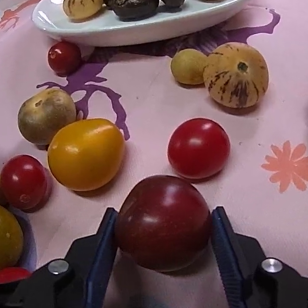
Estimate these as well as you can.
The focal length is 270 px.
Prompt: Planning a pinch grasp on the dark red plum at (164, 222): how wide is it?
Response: 3.8 cm.

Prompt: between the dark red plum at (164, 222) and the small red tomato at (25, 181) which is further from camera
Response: The small red tomato.

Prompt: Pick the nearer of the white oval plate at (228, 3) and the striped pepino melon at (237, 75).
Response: The striped pepino melon.

